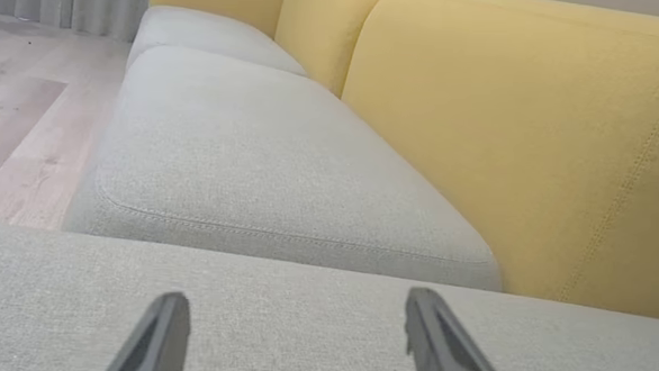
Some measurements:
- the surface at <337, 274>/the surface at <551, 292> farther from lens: The surface at <551, 292>
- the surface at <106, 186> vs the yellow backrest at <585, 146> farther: The yellow backrest at <585, 146>
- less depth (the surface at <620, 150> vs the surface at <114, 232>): The surface at <114, 232>
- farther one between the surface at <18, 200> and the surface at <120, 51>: The surface at <120, 51>
